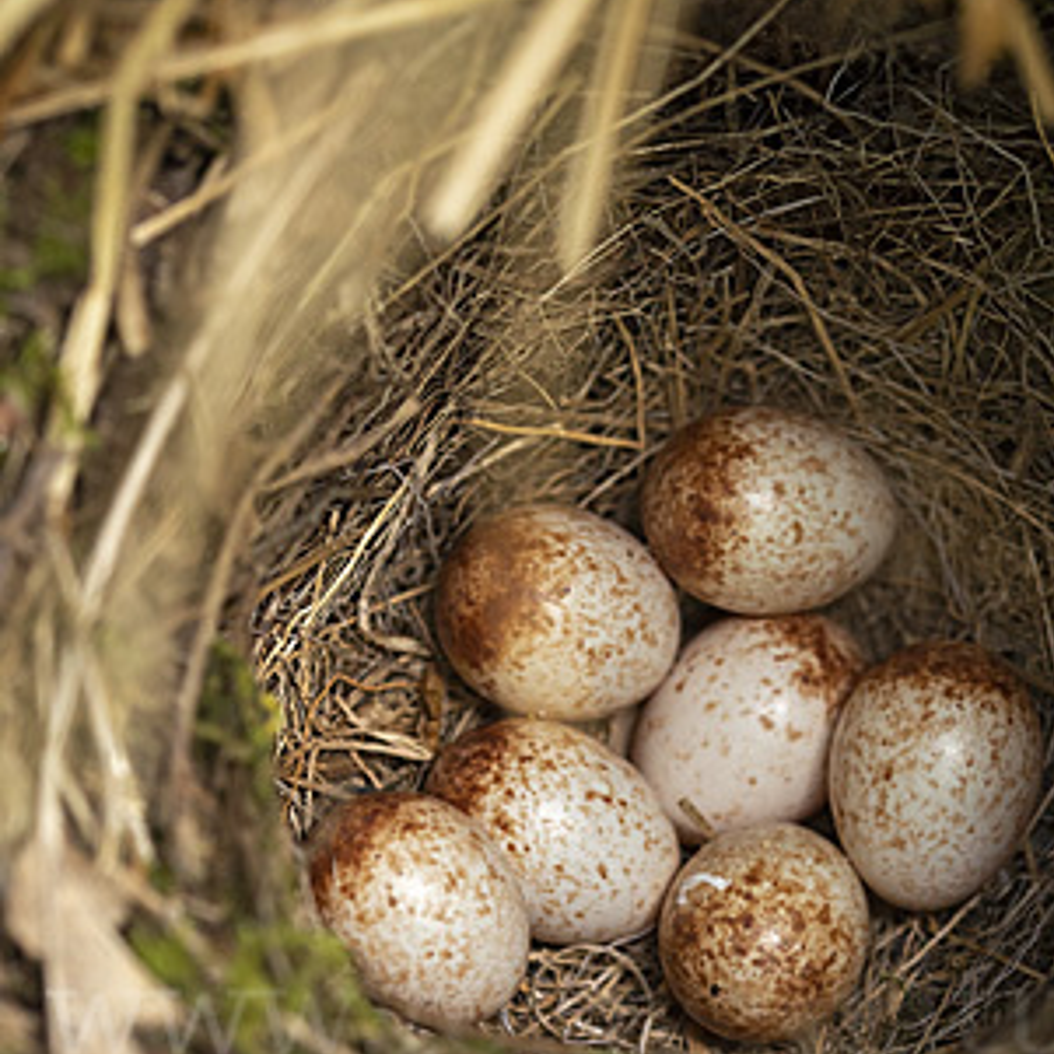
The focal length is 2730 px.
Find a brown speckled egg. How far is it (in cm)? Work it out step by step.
Location: (933, 772)
Endpoints: (908, 908), (957, 642)
Size in pixels = sqrt((957 - 908)^2 + (908 - 642)^2) = 270 px
Physical size ≈ 1.7 cm
Distance from the camera = focal length * physical size / size in pixels = 2730 * 1.7 / 270 = 17.2 cm
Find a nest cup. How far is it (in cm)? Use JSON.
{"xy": [866, 330], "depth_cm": 17.3}
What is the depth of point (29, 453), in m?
0.132
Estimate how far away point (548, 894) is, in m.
0.171
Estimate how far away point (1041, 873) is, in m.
0.171
